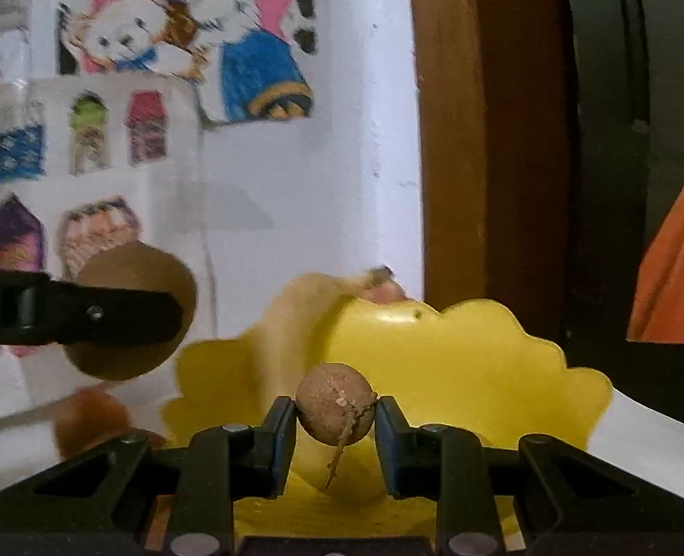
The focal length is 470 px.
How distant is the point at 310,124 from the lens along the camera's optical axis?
476mm

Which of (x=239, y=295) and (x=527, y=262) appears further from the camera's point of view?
(x=527, y=262)

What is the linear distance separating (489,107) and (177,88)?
29.5 centimetres

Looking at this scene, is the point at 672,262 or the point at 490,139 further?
the point at 672,262

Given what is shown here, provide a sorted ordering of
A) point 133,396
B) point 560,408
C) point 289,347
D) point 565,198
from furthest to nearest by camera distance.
1. point 565,198
2. point 133,396
3. point 289,347
4. point 560,408

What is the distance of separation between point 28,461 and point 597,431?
0.451m

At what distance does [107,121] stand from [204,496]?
357 mm

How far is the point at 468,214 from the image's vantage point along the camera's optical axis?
47.3 centimetres

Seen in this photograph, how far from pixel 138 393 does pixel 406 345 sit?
0.244 m

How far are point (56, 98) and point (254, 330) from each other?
0.792ft

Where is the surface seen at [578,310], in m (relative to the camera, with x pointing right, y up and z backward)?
(0.347, -0.045, -0.637)

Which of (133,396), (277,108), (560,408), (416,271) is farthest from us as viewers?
(416,271)

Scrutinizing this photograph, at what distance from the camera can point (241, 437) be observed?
97 mm

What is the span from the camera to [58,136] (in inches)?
12.31

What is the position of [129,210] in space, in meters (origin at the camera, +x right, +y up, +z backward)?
(-0.177, 0.057, -0.367)

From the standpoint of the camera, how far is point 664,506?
0.182ft

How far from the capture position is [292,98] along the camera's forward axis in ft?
1.489

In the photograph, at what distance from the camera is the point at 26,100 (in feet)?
0.942

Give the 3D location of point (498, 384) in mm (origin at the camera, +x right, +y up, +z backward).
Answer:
(97, -65, -277)

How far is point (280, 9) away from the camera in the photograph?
0.419m

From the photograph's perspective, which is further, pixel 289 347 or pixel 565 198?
pixel 565 198

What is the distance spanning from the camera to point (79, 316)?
117 mm

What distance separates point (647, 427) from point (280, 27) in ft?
1.609
